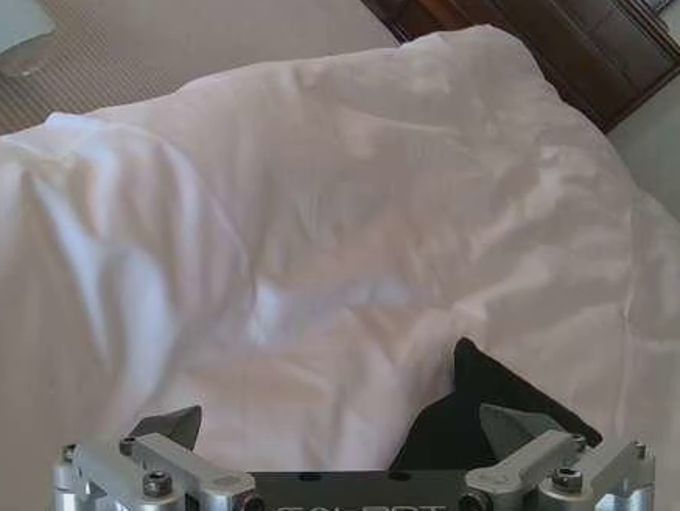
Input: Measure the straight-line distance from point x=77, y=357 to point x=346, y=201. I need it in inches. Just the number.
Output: 10
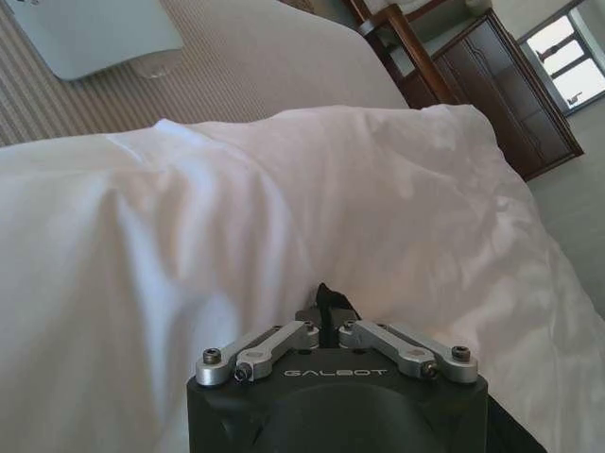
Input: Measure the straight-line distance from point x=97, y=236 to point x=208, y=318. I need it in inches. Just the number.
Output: 2
